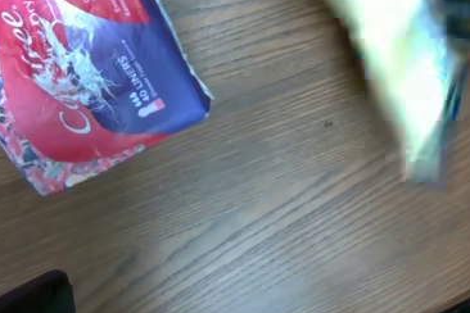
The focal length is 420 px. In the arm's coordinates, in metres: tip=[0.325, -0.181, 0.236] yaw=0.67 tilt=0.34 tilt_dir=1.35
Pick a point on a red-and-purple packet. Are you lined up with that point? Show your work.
Red-and-purple packet: pixel (46, 31)
Where the gripper would land: (199, 116)
Offset right in the image ≈ -0.085 m
Offset up in the image ≈ 0.061 m
Image right, in the arm's axes = (cos(yaw), sin(yaw)) = (cos(0.67), sin(0.67)) = (0.784, 0.621)
Image up, in the arm's axes = (-sin(yaw), cos(yaw)) = (-0.621, 0.784)
Move = offset right * image right + offset up * image up = -0.085 * (0.784, 0.621) + 0.061 * (-0.621, 0.784) = (-0.105, -0.005) m
New position = tip + move = (0.325, -0.181) + (-0.105, -0.005) = (0.220, -0.186) m
Length of the move = sqrt((-0.105)^2 + (-0.005)^2) = 0.105 m
Lined up (within 0.02 m)? 0.105 >= 0.02, so no
